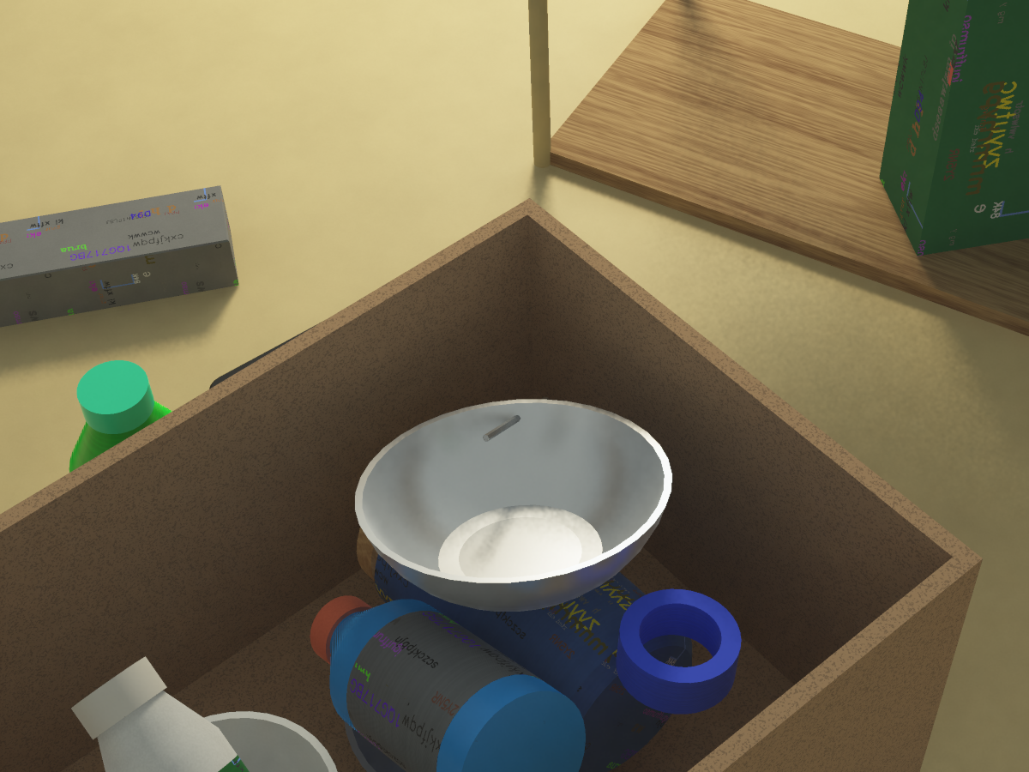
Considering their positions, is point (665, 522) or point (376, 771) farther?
point (665, 522)

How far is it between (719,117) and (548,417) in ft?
1.202

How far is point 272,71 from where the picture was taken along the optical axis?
3.621ft

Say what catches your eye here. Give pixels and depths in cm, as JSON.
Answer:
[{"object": "bowl", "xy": [514, 503], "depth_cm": 73.8}, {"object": "bottle", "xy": [441, 692], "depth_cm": 64.7}]

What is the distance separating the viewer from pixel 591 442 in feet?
2.407

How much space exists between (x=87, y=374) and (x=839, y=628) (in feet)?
1.103

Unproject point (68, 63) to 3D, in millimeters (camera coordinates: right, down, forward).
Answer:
(-289, -209, 1117)

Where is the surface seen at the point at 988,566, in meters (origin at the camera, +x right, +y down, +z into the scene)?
(0.230, 0.088, 0.836)

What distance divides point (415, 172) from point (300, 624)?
1.065 feet

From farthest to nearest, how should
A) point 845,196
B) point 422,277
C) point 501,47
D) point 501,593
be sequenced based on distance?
1. point 501,47
2. point 845,196
3. point 422,277
4. point 501,593

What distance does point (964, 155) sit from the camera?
90.7 cm

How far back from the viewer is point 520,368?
2.734 feet

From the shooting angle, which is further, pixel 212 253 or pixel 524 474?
pixel 212 253

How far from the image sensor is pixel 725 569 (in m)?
0.789

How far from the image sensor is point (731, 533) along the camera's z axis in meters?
0.766

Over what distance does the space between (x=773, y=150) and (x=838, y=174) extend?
4.2 cm

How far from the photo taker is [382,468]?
2.344 feet

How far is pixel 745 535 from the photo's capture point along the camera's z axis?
0.756 meters
